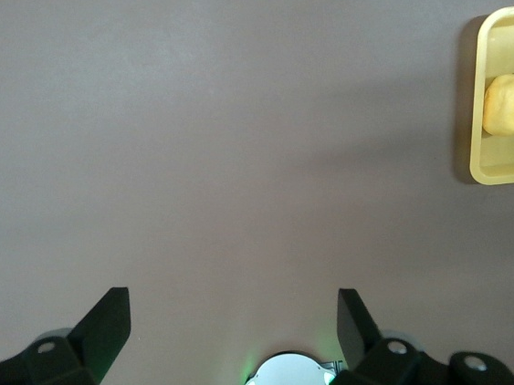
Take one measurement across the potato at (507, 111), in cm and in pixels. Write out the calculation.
Real size ~ 9.1 cm
Endpoints: (506, 135), (511, 73)
Apparent size = sqrt((511 - 506)**2 + (135 - 73)**2) = 62 px
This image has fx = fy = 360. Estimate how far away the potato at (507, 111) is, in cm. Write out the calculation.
Distance = focal length * real size / apparent size = 360 * 9.1 / 62 = 52.8 cm
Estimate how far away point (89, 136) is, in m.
0.59
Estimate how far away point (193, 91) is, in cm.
56.4
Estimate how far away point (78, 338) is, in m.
0.11
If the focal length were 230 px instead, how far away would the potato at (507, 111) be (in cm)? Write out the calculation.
Distance = focal length * real size / apparent size = 230 * 9.1 / 62 = 33.8 cm
